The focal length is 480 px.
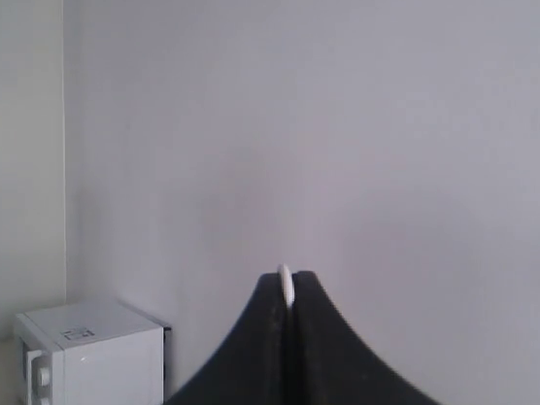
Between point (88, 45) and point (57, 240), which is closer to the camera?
point (88, 45)

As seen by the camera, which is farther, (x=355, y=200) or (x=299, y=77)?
(x=299, y=77)

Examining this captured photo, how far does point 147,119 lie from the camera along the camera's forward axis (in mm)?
1484

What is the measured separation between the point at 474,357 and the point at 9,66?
197.4cm

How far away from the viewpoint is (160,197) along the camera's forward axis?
1.43 m

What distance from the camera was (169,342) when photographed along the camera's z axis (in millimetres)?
1407

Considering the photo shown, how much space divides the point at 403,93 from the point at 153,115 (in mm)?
899

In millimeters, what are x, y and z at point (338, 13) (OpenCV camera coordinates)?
(126, -347, 860)

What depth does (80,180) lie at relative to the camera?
77.04 inches

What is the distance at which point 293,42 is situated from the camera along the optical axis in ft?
3.13

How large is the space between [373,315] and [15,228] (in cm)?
166.6

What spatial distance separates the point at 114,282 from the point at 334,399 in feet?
5.75

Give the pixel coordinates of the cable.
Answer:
(284, 286)

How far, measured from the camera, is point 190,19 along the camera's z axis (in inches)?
49.91

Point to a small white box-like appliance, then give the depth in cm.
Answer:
[88, 360], 130.3 cm

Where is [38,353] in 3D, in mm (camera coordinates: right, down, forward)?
(-615, 398, 1326)

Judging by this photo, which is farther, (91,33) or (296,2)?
(91,33)

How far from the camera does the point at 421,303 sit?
29.36 inches

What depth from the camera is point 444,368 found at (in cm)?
72.5
